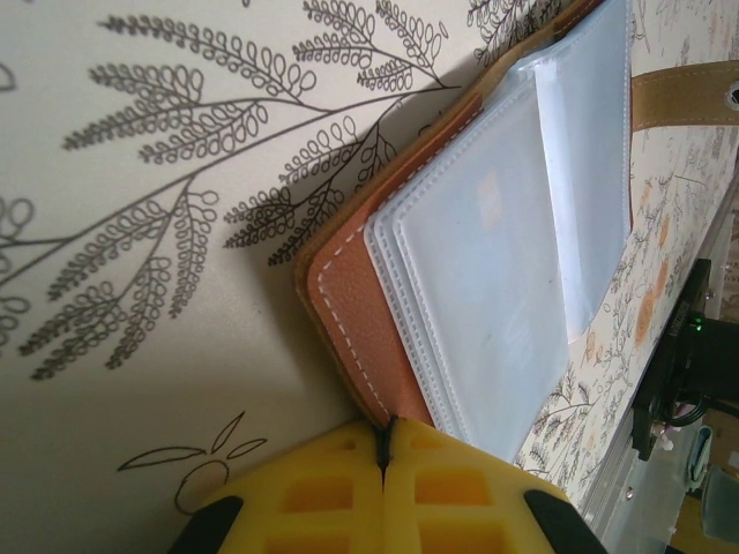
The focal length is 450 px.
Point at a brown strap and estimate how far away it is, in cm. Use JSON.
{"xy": [688, 95], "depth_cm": 15.1}
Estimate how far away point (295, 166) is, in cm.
7.0
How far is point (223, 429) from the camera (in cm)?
6.9
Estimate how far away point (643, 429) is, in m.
0.323
